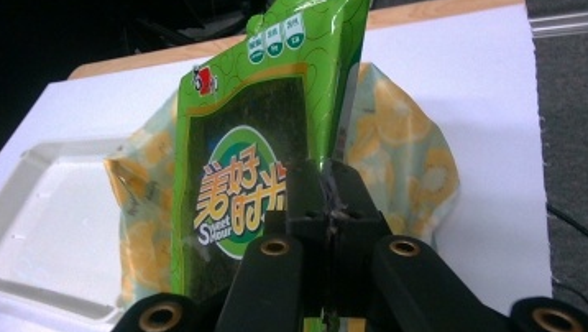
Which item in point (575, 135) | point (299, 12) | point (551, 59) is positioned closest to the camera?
point (299, 12)

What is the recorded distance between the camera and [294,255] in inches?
2.76

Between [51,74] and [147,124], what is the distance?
1258 mm

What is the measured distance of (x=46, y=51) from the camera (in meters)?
1.240

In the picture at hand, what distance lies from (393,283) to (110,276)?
15.06 inches

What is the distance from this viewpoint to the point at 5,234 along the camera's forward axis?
47.5 cm

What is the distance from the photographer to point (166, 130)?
28.1cm

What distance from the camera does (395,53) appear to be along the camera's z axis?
38.4 cm

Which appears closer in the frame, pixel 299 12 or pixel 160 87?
pixel 299 12

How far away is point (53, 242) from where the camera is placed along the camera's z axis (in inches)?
17.13

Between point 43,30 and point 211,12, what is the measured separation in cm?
74.1

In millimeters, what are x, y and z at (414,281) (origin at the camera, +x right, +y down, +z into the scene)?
(21, 20, 62)

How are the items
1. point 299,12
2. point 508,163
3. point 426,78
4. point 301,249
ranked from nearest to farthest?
point 301,249 → point 299,12 → point 508,163 → point 426,78

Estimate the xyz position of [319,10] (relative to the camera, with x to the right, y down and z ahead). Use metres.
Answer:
(0.007, -0.046, 0.107)

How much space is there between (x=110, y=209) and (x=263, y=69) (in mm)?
370

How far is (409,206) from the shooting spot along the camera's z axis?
220mm

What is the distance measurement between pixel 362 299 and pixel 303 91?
2.55 inches

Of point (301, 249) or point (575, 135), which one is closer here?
point (301, 249)

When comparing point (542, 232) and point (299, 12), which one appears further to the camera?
point (542, 232)

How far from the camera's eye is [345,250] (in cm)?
7.8

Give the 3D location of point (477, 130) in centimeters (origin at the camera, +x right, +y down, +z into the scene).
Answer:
(15.2, -2.9, 30.0)

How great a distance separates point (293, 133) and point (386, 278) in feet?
0.208

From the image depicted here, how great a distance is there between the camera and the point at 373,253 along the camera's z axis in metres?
0.073
